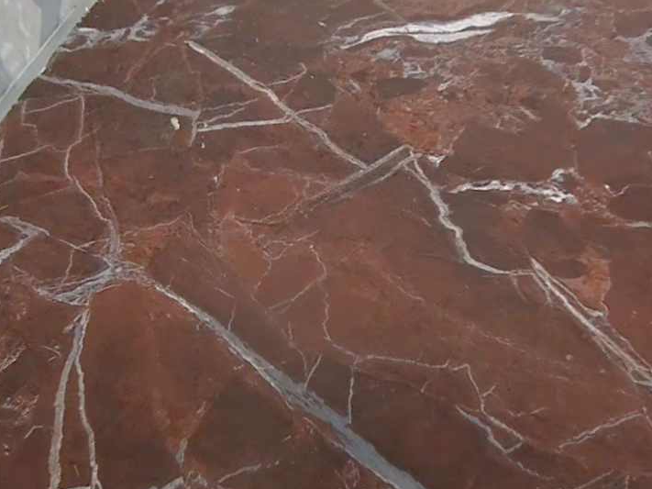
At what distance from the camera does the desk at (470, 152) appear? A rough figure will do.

12 inches

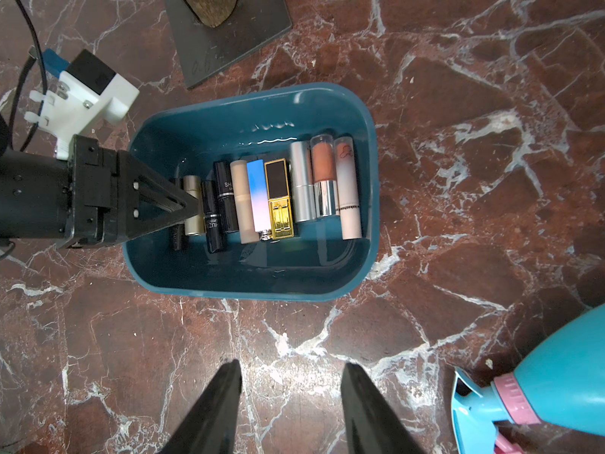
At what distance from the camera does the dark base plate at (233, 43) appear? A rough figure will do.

12 inches

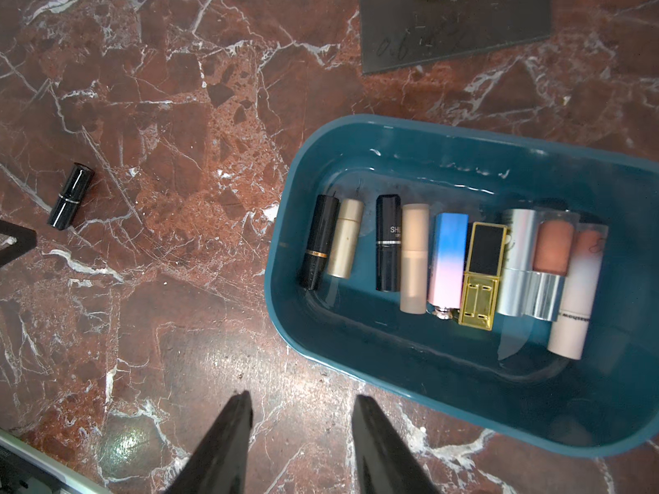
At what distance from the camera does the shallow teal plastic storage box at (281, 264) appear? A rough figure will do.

8 inches

